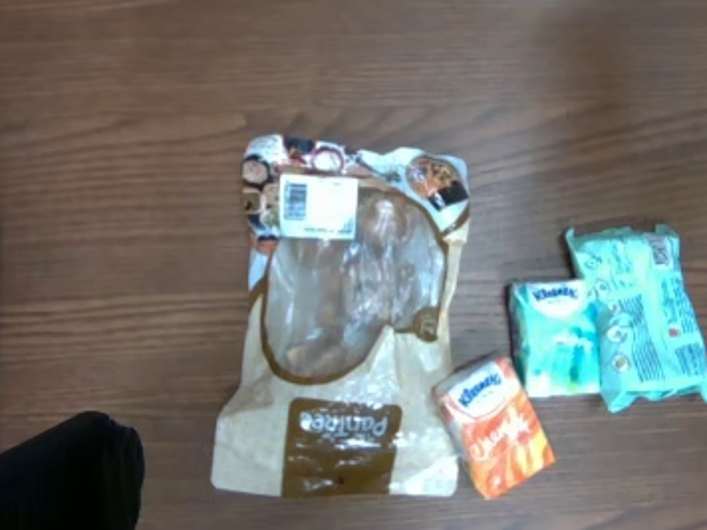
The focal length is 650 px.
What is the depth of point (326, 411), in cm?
39.4
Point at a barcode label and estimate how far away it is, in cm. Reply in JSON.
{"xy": [316, 199], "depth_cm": 41.0}
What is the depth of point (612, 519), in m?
0.43
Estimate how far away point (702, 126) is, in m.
0.47
